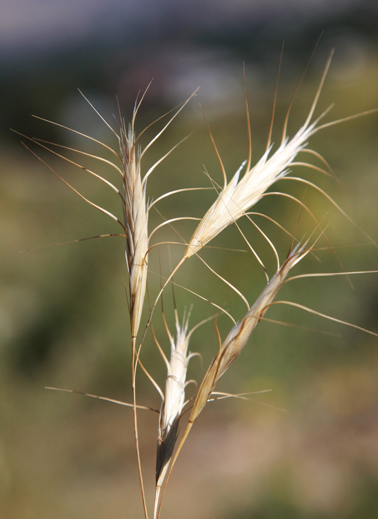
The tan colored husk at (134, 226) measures 0.4 cm across.
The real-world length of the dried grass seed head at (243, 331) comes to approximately 4.3 cm.
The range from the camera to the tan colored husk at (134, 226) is 8.5 cm.
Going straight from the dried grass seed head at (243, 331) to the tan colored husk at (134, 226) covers 3.2 cm.
